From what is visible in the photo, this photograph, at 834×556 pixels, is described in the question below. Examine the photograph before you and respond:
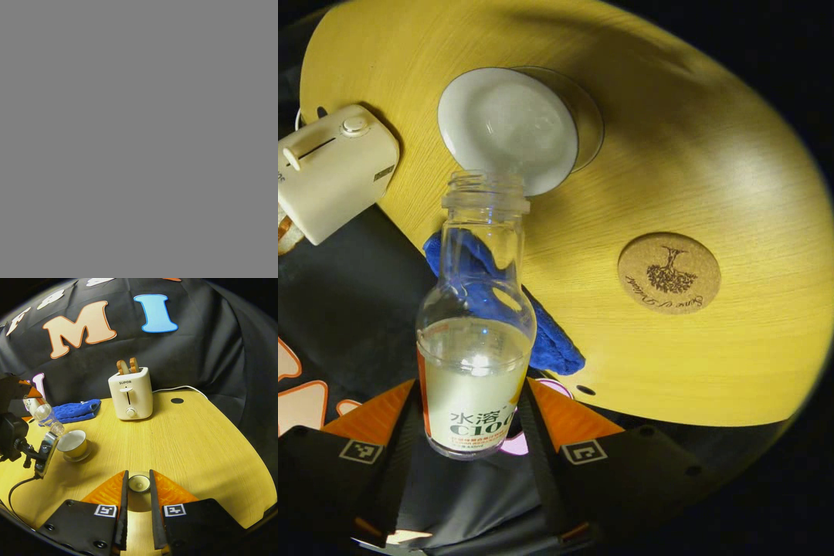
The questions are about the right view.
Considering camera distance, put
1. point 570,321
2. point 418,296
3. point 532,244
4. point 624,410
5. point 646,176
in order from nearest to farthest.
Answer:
point 646,176
point 532,244
point 570,321
point 418,296
point 624,410

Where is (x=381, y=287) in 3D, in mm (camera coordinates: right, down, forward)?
(-313, 20, 365)

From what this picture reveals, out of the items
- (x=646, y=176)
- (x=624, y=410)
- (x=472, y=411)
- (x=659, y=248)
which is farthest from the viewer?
(x=624, y=410)

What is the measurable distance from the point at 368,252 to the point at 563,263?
36.2 cm

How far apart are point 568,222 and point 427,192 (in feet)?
0.644

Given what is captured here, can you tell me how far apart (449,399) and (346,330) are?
37.3 centimetres

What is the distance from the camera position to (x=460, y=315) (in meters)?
0.094

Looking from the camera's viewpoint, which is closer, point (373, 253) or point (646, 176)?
point (646, 176)

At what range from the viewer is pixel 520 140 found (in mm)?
127

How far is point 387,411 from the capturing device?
0.080 meters

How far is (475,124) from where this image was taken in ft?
0.397

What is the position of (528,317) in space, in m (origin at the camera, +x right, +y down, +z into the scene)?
(-0.012, 0.020, 0.110)

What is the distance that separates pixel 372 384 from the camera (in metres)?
0.311

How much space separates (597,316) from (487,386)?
22.6 cm

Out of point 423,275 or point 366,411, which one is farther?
point 423,275

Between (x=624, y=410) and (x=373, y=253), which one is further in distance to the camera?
(x=624, y=410)

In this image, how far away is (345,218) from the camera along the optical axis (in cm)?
26.2

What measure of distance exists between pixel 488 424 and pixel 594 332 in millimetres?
247

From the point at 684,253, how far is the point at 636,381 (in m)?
0.299

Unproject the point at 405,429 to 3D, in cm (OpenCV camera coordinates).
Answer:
(-5.9, 7.9, 7.5)

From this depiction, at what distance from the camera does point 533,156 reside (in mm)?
130

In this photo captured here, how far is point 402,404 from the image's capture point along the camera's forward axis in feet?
0.293

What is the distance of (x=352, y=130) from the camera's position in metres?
0.148
